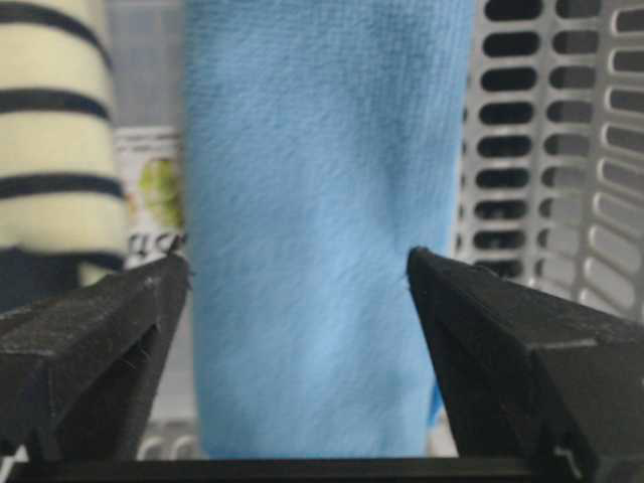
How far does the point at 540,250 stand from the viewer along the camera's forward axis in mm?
299

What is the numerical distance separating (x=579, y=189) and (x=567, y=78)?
0.160 feet

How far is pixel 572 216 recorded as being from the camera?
0.29m

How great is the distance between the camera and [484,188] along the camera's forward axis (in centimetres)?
29.2

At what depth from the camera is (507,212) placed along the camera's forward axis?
297 mm

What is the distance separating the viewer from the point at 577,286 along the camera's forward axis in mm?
287

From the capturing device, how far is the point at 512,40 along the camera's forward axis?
0.27 m

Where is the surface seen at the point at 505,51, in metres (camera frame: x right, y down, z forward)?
(0.084, -0.080, 0.274)

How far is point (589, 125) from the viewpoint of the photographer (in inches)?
10.80

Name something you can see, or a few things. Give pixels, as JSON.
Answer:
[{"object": "small printed label", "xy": [149, 192]}, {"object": "cloth", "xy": [322, 201]}]

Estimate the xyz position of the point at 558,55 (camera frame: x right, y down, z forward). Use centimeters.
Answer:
(10.6, -7.8, 27.3)

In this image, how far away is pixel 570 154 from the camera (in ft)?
0.93
